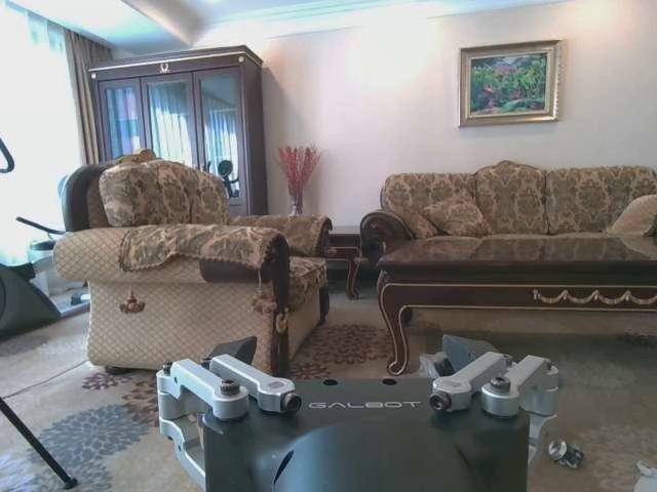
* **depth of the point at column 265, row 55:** 3.78 meters
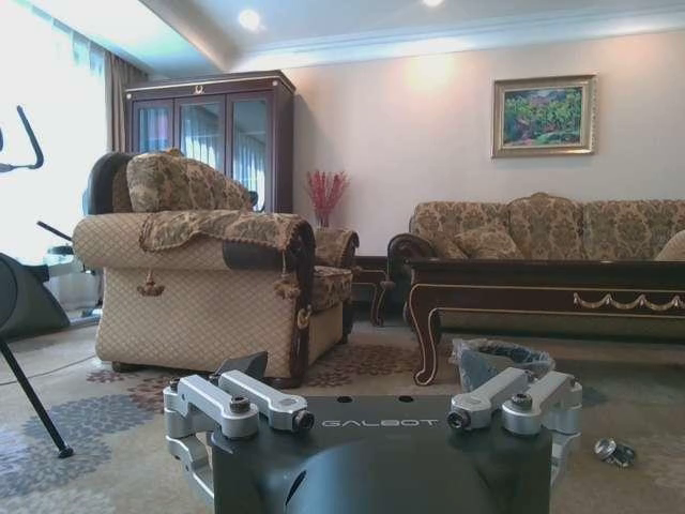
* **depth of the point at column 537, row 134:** 3.51 meters
